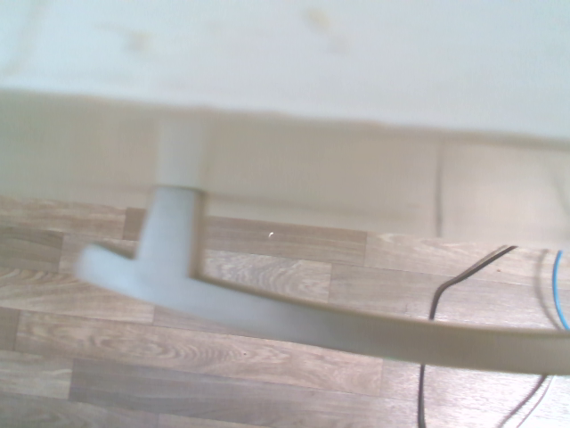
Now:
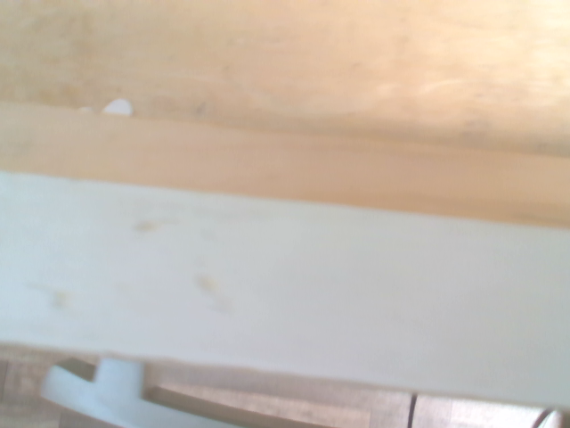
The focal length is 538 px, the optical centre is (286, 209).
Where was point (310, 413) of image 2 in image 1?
[323, 359]
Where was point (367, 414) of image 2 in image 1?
[380, 359]
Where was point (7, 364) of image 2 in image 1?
[19, 315]
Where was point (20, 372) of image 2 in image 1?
[32, 322]
